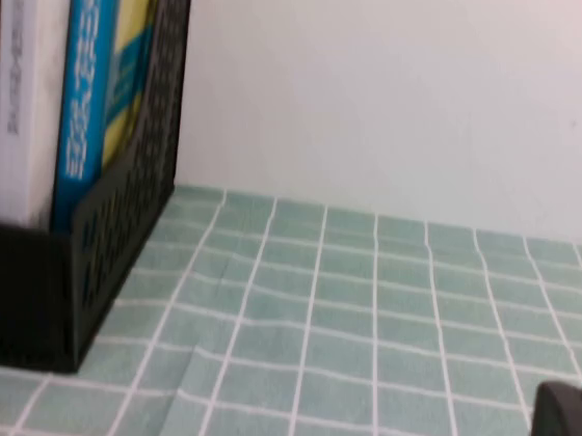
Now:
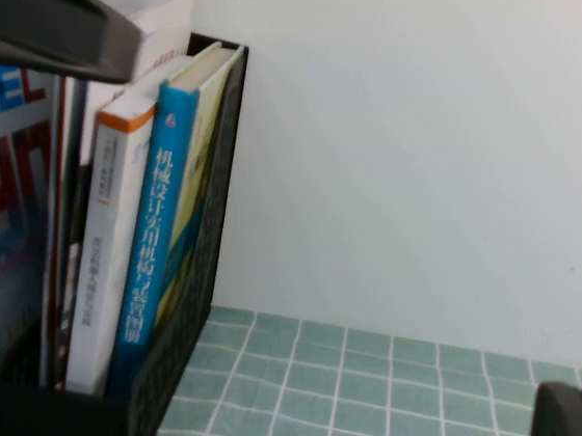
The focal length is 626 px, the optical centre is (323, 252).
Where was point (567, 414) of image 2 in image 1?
on the gripper
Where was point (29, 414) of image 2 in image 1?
out of view
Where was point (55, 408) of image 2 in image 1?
out of view
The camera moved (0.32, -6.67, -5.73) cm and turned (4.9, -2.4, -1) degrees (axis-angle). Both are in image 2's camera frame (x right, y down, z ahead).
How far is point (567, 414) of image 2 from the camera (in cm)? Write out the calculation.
Same point in image 1: it moves with the camera, so can't triangulate
Depth by eye ~ 9.8 cm
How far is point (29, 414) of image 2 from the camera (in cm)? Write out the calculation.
Same point in image 1: out of view, so can't triangulate
Depth by eye ~ 38.1 cm
